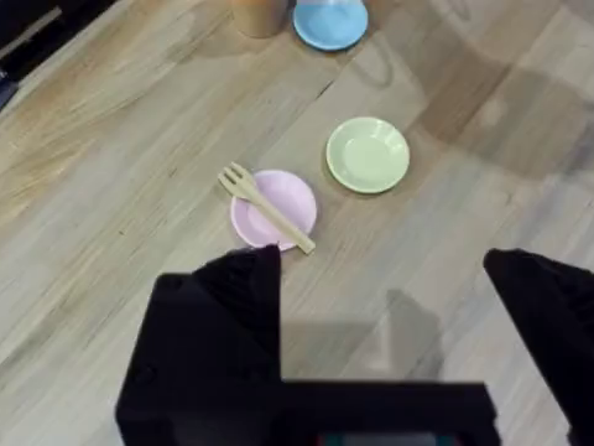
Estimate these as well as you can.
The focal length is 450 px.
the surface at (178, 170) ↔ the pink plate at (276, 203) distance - 101mm.
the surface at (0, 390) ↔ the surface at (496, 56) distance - 571mm.
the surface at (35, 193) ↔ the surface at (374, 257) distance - 324mm.
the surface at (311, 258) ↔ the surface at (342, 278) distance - 33mm.
